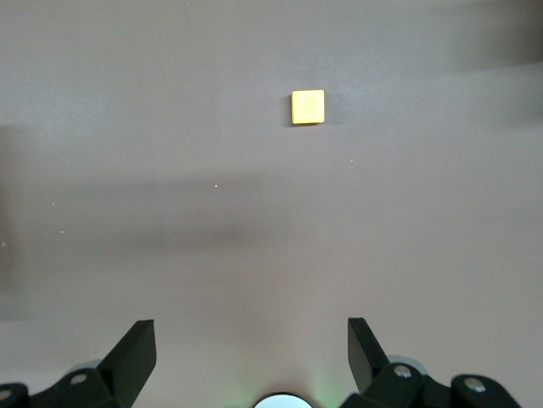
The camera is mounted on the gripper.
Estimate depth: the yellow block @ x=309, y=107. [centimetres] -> About 52.2 cm from the camera.
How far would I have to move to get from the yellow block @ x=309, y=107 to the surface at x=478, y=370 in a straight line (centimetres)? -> About 62.8 cm apart.
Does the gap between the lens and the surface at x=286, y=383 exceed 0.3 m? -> Yes.
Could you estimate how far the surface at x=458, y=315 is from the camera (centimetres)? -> About 64.1 cm.
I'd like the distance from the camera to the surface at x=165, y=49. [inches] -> 21.4 in.
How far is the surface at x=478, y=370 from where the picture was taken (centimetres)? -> The surface at x=478, y=370 sits about 66.6 cm away.
